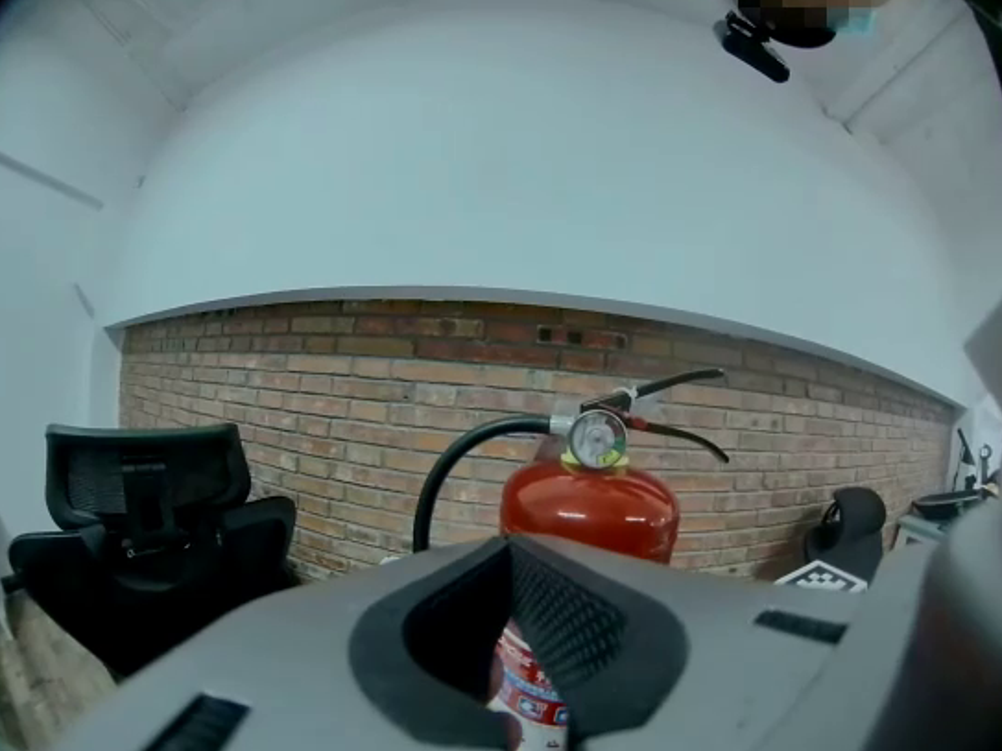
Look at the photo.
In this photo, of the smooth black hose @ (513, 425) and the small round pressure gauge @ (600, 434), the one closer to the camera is the small round pressure gauge.
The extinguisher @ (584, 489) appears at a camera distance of 6 in.
